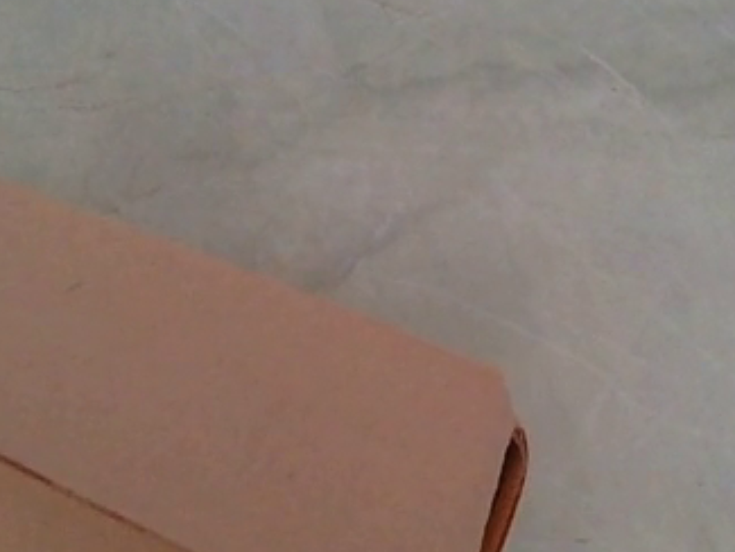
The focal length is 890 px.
> The surface at column 571, row 130 closer than 28 cm to the lens?
[1] Yes [2] No
[1] Yes
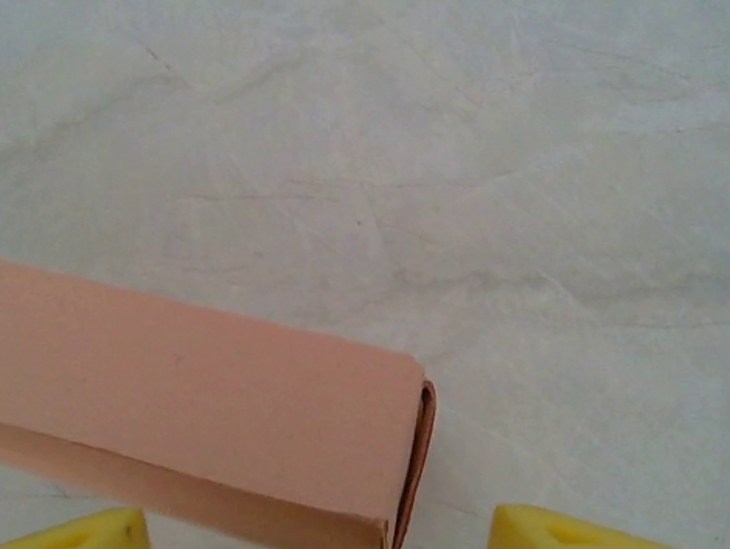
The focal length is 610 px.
> The surface at column 78, row 120 closer than 10 cm to the lens?
[1] Yes [2] No
[2] No
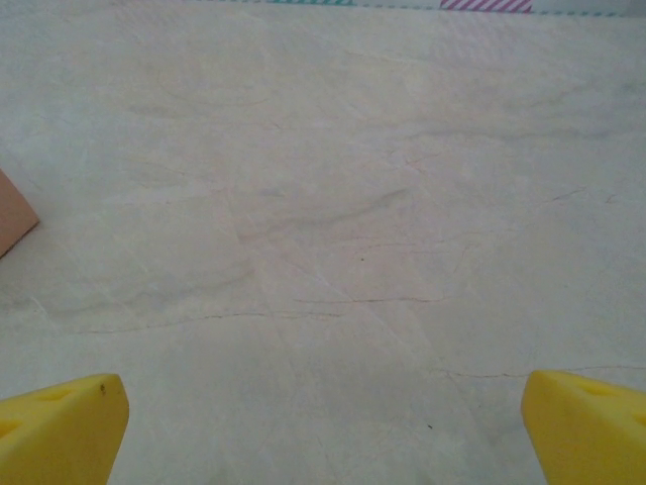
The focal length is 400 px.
> The surface at column 358, row 240 closer than 9 cm to the lens?
[1] No [2] Yes
[1] No
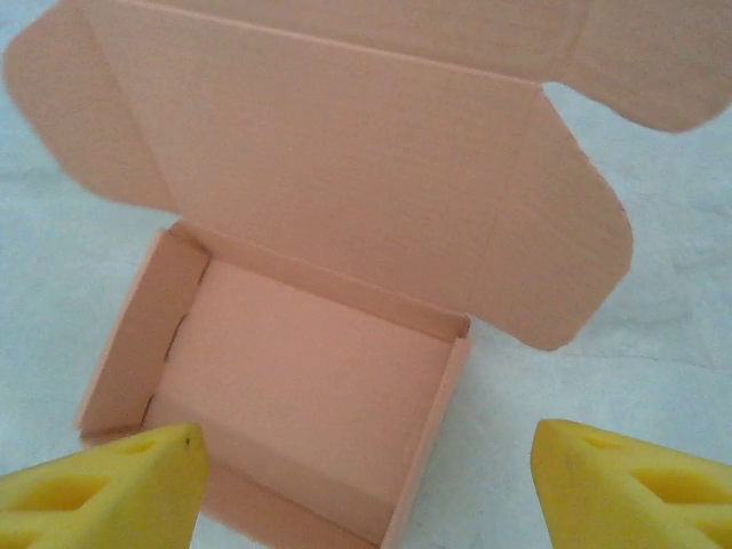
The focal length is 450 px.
> The surface at column 297, row 517 closer than 9 cm to the lens?
[1] No [2] Yes
[1] No
